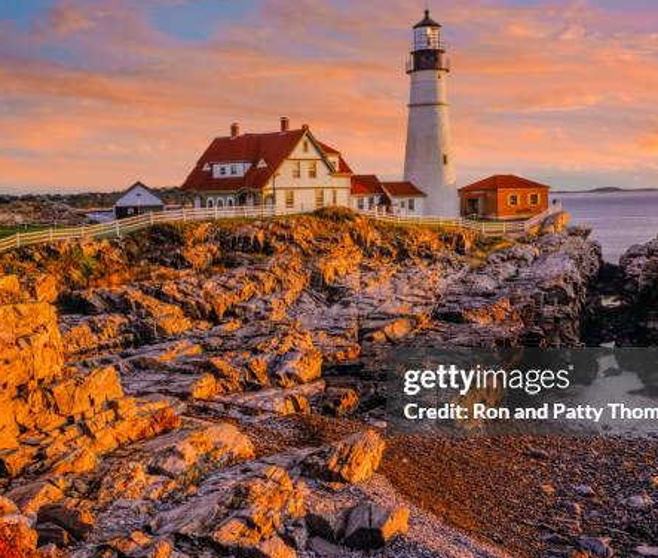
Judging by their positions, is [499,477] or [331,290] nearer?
[499,477]

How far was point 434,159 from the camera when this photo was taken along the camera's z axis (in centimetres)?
6170

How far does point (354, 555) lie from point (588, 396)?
63.6 feet

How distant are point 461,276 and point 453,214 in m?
19.0

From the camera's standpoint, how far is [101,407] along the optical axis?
1862 cm

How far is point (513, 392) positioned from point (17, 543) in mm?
22289

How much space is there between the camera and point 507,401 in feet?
94.5

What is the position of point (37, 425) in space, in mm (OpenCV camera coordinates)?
(-6520, 3276, 17360)

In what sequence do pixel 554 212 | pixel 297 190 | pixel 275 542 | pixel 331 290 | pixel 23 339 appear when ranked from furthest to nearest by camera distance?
1. pixel 554 212
2. pixel 297 190
3. pixel 331 290
4. pixel 23 339
5. pixel 275 542

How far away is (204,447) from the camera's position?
1736 centimetres

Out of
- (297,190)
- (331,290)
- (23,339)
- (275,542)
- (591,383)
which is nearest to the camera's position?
(275,542)

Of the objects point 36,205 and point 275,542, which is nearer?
point 275,542

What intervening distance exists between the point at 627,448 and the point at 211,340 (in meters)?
14.4

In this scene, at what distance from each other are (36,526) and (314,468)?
5879mm

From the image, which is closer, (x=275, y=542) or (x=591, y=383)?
(x=275, y=542)

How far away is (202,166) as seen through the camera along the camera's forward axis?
5413 centimetres

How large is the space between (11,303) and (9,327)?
1429mm

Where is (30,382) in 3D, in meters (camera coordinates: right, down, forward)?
(-6.95, 2.40, 18.02)

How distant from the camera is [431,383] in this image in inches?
1054

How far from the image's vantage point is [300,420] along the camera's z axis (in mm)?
21448

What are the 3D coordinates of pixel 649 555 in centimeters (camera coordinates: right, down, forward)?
(644, 556, 1602)

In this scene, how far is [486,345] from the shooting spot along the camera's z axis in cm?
3173

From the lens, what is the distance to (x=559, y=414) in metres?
27.6
